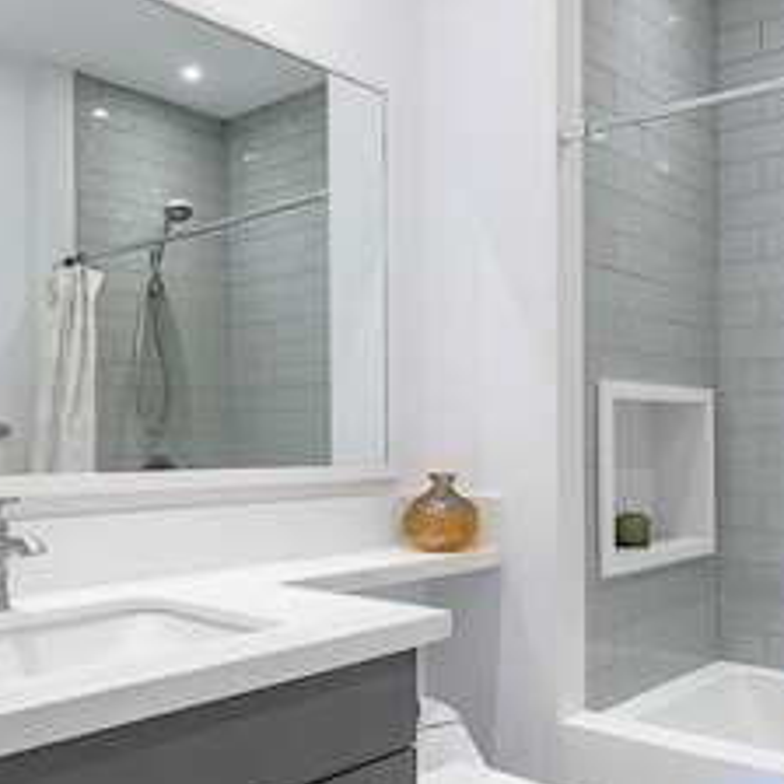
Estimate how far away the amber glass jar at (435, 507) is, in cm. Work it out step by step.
Edge pixels: (440, 471), (440, 554)
Real span ≈ 18.8 cm
Apparent span = 554 − 471 = 83 px
Focal length ≈ 1010 px
Distance = focal length × real span / apparent span = 1010 × 18.8 / 83 = 228.8 cm
